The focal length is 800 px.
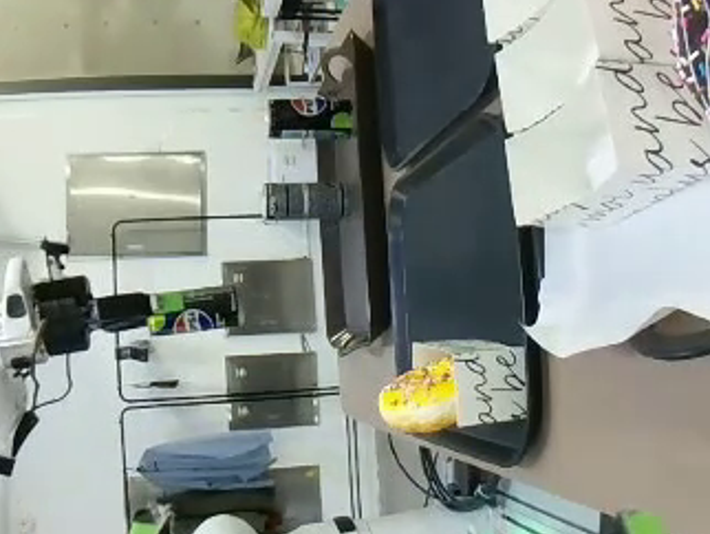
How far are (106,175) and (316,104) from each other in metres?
2.97

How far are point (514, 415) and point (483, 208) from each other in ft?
0.56

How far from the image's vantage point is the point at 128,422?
370.1 cm

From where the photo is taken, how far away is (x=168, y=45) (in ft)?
12.66

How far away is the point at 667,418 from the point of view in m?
0.40

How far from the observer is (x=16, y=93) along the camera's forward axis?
3688 mm

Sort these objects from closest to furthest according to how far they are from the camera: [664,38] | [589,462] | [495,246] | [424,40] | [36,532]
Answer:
1. [664,38]
2. [589,462]
3. [495,246]
4. [424,40]
5. [36,532]

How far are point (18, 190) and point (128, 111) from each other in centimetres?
66.9

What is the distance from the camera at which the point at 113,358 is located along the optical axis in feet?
12.11

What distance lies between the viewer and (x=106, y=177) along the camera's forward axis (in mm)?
3754

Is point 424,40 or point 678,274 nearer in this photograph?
point 678,274

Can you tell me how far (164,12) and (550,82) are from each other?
3.82 m

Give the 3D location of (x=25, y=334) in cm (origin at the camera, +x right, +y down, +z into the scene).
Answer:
(-37.9, 7.4, 86.3)

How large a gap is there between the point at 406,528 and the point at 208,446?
9.153 ft

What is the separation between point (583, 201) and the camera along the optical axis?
382 mm

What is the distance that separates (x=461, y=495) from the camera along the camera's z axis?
3.339 feet

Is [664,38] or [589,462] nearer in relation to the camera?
[664,38]

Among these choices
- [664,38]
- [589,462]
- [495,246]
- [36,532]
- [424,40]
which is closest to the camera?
[664,38]

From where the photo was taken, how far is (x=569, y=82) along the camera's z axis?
0.37 m

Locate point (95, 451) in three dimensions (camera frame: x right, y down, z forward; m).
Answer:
(-1.253, 0.878, 3.643)

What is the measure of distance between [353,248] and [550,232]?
616mm

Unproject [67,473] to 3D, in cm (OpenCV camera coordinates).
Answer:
(-139.8, 98.6, 360.9)

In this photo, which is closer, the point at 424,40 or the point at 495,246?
the point at 495,246
